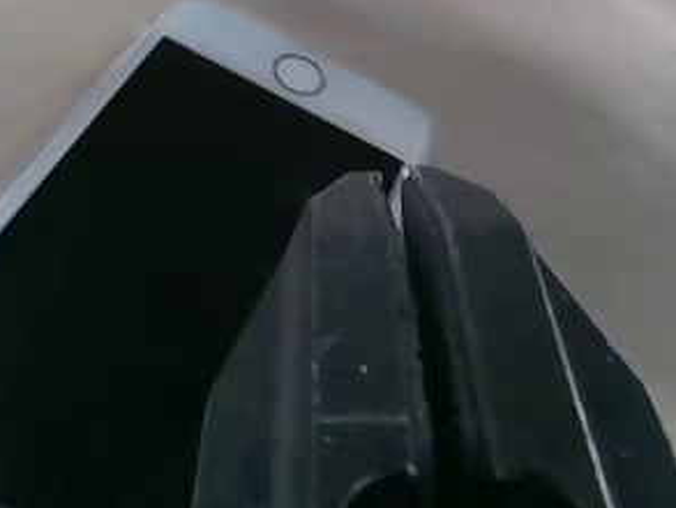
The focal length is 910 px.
Out of pixel column 160, row 102 and pixel column 421, row 252, the one further from the camera is pixel column 160, row 102.
Depth comparison of the home button seen at column 298, row 72 and pixel column 423, row 384: the farther is the home button seen at column 298, row 72.
Relative to the camera, pixel column 340, row 49 sits at a depth of 178 millimeters.
Pixel column 183, row 132 has a depth from the camera of 146 millimeters.
Between pixel column 414, row 333 and pixel column 40, row 148, the one lying at greater depth is pixel column 40, row 148.
